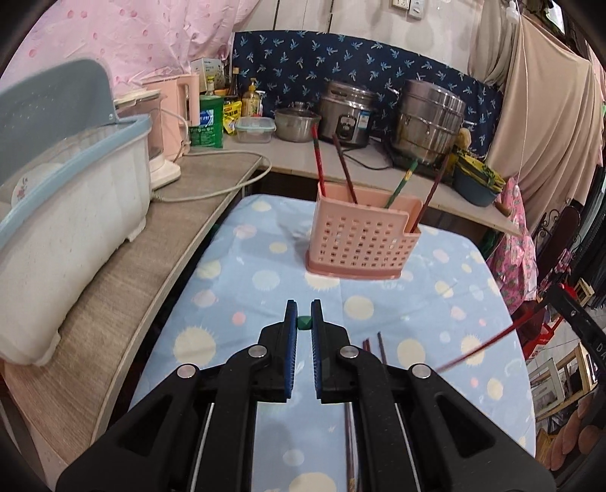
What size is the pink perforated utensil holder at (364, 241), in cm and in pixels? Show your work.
Physical span ~ 15.9 cm
Edge pixels: (358, 278), (371, 189)
Span in the image = sqrt((371 - 358)**2 + (278 - 189)**2) = 90 px
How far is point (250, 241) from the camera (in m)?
0.45
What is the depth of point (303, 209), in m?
0.56
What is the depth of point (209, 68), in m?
0.77
